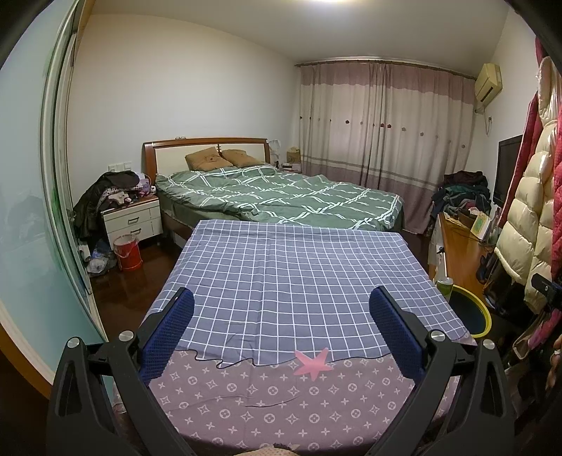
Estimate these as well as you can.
**Tell me how far into the scene pixel [227, 67] sits, measured from the camera. In metres, please. Number only.**
2.23

**camera to the printed pink star near [312, 363] distance pls
In metres, please. Number only.**
0.26

**From where this photo was taken, how far away is the tabletop near [291, 277] (metres)? Number only.**
0.46

**How far off is pixel [239, 308] from whoever took this picture (metres)? Number only.**
0.36

**what depth is pixel [410, 115] at
In metres, please. Number only.**
2.31

**Does pixel [171, 99] appear deeper in the image than pixel [283, 166]?**
nope

